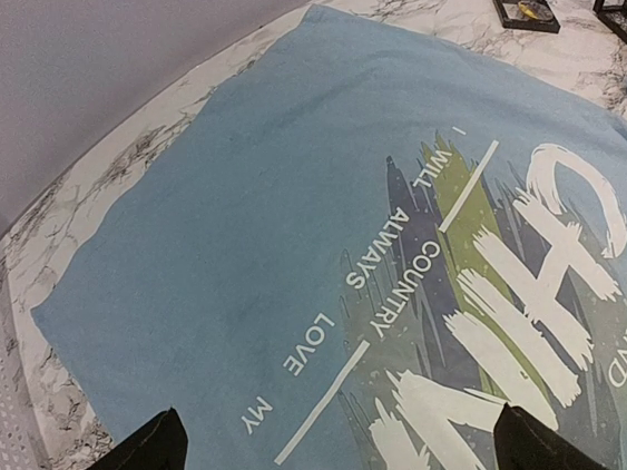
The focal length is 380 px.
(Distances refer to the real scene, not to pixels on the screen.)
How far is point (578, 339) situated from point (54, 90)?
1.796 feet

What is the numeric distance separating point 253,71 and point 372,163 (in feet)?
0.609

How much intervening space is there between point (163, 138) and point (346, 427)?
0.323 meters

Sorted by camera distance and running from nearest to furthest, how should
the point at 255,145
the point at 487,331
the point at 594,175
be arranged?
the point at 487,331, the point at 594,175, the point at 255,145

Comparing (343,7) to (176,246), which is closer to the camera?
(176,246)

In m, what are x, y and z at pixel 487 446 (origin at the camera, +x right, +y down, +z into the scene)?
(0.101, 0.125, 0.181)

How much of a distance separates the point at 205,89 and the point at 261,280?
244 millimetres

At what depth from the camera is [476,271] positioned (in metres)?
0.231

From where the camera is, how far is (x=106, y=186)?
1.170 feet

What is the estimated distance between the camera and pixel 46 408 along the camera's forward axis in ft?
0.847

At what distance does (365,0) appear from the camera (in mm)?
410

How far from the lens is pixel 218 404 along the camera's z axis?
230 mm

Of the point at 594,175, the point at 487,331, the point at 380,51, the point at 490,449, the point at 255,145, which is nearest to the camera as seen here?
the point at 490,449

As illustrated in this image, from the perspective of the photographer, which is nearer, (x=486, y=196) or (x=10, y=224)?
(x=486, y=196)

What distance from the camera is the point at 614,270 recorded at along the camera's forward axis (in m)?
0.203

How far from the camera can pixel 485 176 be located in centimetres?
26.0

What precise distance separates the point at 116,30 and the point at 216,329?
0.347 m

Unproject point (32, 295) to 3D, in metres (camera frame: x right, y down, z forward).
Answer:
(-0.297, 0.062, 0.318)

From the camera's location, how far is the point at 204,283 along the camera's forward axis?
274 millimetres

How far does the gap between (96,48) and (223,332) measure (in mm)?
347

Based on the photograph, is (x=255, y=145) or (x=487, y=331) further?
(x=255, y=145)

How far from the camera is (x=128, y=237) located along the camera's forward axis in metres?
0.312

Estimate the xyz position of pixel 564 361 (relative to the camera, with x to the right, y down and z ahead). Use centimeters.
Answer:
(15.6, 7.9, 18.9)
